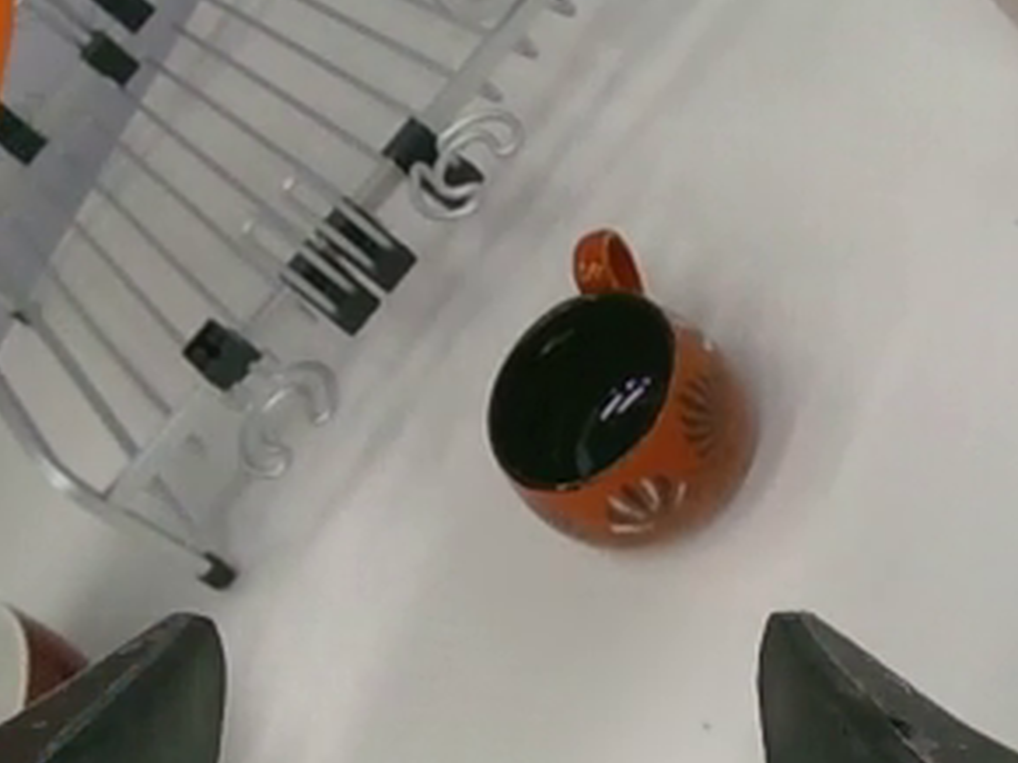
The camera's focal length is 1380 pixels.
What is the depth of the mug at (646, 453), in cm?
46.9
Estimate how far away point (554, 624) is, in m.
0.482
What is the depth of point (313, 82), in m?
0.731
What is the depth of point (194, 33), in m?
0.796
